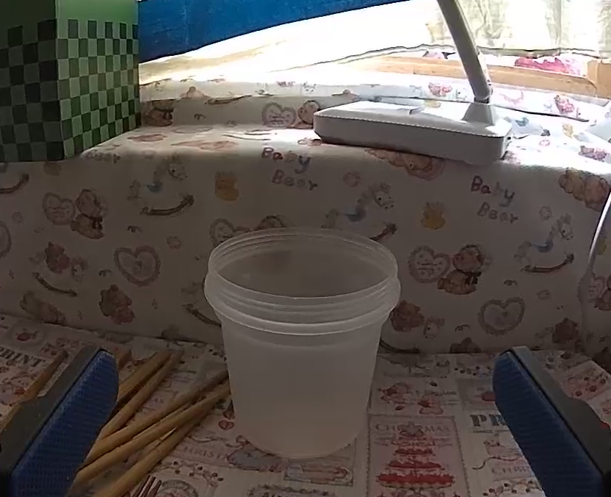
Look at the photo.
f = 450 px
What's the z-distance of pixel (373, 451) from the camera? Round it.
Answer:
Approximately 23 cm
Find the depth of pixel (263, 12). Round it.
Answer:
Approximately 34 cm
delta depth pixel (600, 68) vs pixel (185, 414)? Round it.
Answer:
Approximately 12 cm
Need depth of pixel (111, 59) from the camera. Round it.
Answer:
Approximately 30 cm
